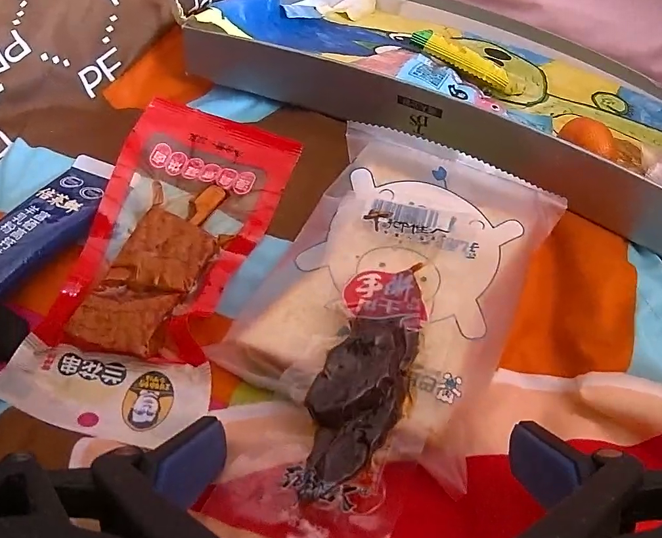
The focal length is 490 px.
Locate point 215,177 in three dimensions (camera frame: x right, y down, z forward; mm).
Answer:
(-54, -43, 220)

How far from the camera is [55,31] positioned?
10.10 inches

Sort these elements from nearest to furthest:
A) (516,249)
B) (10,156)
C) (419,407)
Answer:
(419,407), (516,249), (10,156)

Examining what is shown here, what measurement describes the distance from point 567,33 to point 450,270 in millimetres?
351

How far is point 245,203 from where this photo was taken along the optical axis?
218 millimetres

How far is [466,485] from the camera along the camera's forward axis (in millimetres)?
143

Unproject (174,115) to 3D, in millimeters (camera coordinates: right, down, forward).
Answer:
(-78, -76, 225)

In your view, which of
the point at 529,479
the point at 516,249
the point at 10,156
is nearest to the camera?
the point at 529,479

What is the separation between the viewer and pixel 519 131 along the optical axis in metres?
0.205

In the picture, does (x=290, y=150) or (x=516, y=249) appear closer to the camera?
(x=516, y=249)

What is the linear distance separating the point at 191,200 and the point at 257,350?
84mm

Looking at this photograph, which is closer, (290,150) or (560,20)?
(290,150)

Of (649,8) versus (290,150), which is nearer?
(290,150)

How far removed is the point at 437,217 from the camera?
0.187 m

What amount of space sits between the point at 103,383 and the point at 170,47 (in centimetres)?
25.6

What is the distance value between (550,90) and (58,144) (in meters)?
0.351

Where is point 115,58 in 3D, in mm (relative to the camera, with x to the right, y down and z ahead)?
(-148, -145, 290)

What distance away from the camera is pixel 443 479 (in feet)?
0.466

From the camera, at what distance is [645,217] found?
0.640 feet

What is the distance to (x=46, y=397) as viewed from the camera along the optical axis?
14.4cm

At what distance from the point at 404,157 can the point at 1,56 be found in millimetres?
258

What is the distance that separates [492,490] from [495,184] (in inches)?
4.86

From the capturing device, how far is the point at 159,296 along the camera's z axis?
0.180 metres
